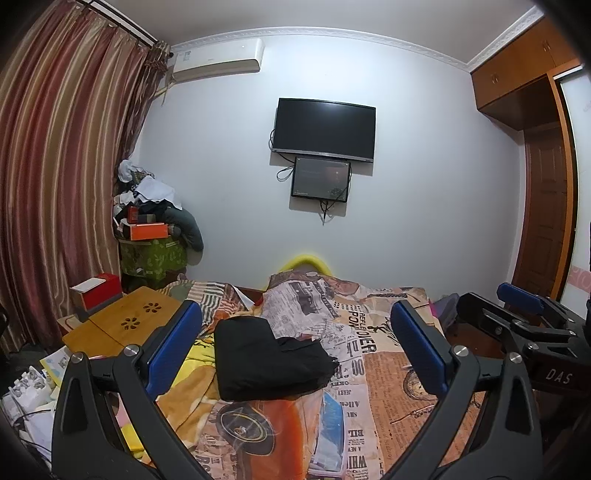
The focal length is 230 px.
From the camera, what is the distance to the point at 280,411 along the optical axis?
1.293 ft

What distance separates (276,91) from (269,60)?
332 millimetres

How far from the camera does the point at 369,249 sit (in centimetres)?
163.6

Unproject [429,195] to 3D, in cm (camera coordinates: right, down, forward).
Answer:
(102.7, -33.4, 151.4)

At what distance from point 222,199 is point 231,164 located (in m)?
0.28

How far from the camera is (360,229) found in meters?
1.61

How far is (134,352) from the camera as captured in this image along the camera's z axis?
0.06 m

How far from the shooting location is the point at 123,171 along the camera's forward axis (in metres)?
1.41

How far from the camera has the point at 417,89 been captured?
4.459 feet

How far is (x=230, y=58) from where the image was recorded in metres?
1.31

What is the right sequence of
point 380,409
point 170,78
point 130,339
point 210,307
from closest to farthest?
point 380,409, point 130,339, point 210,307, point 170,78

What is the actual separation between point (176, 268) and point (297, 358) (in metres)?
1.40

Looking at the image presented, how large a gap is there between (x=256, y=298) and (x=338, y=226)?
2.699 ft

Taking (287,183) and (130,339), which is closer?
(130,339)

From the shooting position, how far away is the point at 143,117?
1476 millimetres

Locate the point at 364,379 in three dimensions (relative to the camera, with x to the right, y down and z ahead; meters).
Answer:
(0.164, 0.340, 0.452)

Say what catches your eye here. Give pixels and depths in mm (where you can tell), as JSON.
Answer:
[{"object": "black garment", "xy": [266, 360], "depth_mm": 476}, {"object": "yellow blanket", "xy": [195, 365], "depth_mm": 443}, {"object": "wooden lap desk", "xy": [122, 325], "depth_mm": 576}, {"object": "curtains", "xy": [55, 184]}, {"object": "red box", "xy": [98, 295]}, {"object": "wardrobe", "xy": [517, 69]}]

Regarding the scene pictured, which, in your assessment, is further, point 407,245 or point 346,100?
point 407,245
